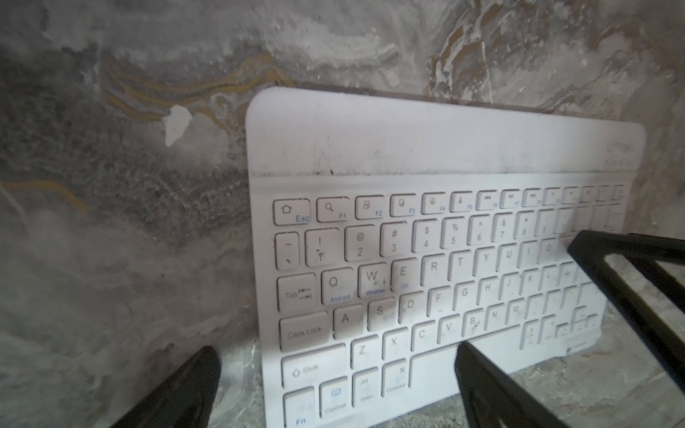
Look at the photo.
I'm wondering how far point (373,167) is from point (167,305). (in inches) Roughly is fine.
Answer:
roughly 4in
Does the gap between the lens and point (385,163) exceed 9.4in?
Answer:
nope
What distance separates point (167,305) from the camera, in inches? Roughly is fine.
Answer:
Somewhere near 3in.
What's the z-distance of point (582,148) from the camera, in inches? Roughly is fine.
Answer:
Approximately 6in.
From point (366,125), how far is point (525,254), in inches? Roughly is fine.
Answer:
Best guess: 5in.
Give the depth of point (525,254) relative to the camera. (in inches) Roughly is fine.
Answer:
Approximately 6in.
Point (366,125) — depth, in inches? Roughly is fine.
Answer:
I'd estimate 4in.
